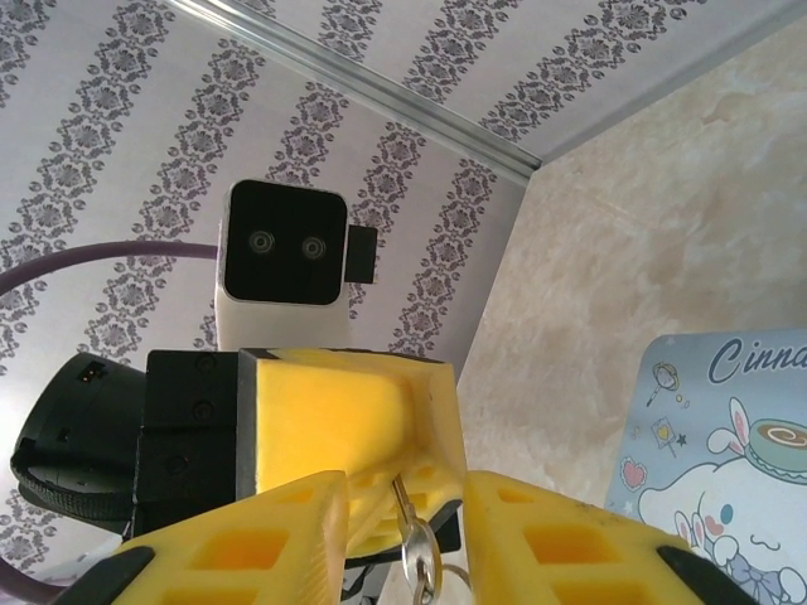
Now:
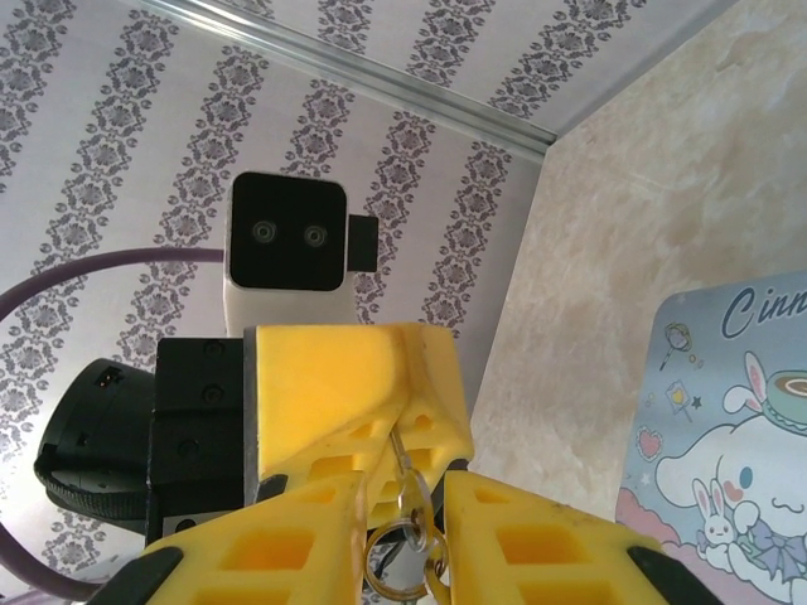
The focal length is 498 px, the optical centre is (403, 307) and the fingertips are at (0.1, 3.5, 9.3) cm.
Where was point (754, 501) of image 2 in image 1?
[734, 536]
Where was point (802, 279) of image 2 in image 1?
[786, 337]
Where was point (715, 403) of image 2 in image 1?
[699, 443]
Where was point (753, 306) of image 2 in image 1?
[739, 356]
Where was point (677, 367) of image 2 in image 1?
[664, 405]
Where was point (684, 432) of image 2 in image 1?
[668, 467]
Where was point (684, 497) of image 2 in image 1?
[665, 527]
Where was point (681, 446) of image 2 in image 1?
[665, 480]
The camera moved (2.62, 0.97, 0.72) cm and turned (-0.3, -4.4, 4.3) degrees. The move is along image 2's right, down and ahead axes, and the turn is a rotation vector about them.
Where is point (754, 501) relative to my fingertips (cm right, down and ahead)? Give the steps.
Match in image 1: (734, 536)
Lens distortion: small
Corrected for the turn = (734, 536) rotated by (0.3, 4.4, -4.3) degrees = (809, 518)
Shift in x = 809 − 754 = 55 px
Pixels from centre = 809 − 403 = 406 px
Depth = (focal length × move right − pixels from centre × move ahead) / shift = (498 × 2.62 − 406 × 0.72) / 55 = (1304.76 − 292.32) / 55 = 1012.44 / 55 = 18.4 cm
Right of the camera ≈ 13.2 cm
Down from the camera ≈ 7.3 cm
Offset = (right, down, depth) − fingertips = (13.2, 7.3, 18.4) − (0.1, 3.5, 9.3) = (13.1, 3.8, 9.1) cm
Between the fingers? no
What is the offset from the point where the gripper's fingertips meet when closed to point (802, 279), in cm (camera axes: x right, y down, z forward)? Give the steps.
Match in image 1: (786, 337)
Lens distortion: small
Corrected for the turn = (786, 337) rotated by (0.3, 4.4, -4.3) degrees = (852, 304)
Shift in x = 852 − 802 = 50 px
Pixels from centre = 852 − 403 = 449 px
Depth = (focal length × move right − pixels from centre × move ahead) / shift = (498 × 2.62 − 449 × 0.72) / 50 = (1304.76 − 323.28) / 50 = 981.48 / 50 = 19.6 cm
Right of the camera ≈ 16.0 cm
Down from the camera ≈ -1.1 cm
Offset = (right, down, depth) − fingertips = (16.0, -1.1, 19.6) − (0.1, 3.5, 9.3) = (15.9, -4.6, 10.3) cm
Between the fingers? no
